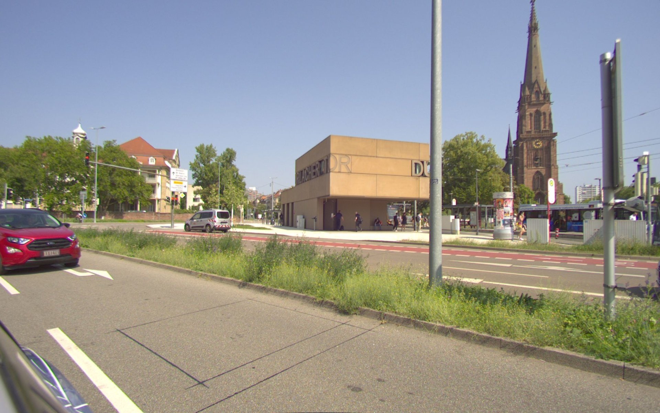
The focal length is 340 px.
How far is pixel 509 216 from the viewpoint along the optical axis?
20.2m

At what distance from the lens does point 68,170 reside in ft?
254

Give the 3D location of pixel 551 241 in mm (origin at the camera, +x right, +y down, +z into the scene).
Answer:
(9317, 1432, 14121)

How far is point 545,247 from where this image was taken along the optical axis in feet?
46.1

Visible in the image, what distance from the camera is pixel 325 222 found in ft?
99.5

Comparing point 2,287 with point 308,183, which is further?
point 308,183

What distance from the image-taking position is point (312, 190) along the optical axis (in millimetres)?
31724

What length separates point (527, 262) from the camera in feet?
36.3

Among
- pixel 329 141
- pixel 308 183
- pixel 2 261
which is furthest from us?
pixel 308 183

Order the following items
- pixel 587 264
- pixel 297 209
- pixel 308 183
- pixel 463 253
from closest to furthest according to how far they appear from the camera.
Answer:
pixel 587 264
pixel 463 253
pixel 308 183
pixel 297 209

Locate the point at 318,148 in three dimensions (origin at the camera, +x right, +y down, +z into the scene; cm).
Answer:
(-60, -483, 3021)

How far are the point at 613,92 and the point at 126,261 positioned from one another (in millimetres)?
11865

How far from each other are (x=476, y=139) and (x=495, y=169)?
7.87m

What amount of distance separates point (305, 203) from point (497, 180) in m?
55.0

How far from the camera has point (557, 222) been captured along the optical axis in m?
34.2

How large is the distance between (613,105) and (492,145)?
273 feet

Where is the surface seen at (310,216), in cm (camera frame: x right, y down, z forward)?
(-133, 104, 3226)

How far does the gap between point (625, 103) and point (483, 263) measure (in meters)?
7.73

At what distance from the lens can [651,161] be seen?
16.7 metres

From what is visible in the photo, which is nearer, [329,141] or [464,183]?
[329,141]

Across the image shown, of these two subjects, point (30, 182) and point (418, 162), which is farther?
point (30, 182)

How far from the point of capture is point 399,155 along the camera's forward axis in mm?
28839

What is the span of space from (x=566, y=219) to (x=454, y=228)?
680 inches
